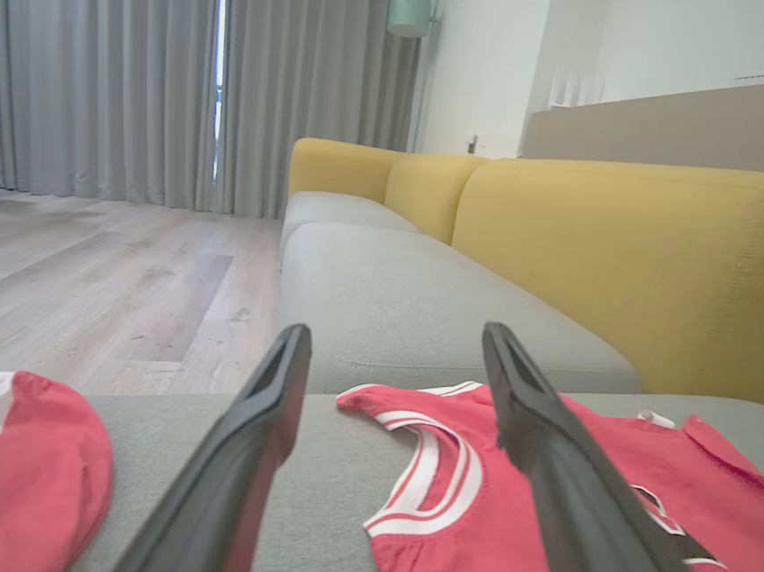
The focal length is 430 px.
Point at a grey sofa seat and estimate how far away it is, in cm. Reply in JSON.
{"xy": [395, 299], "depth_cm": 75.6}
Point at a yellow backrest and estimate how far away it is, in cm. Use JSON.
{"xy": [698, 259], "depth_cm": 69.0}
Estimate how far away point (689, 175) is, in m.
0.780
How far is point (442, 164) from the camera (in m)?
1.857
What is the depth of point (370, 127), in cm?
346.4
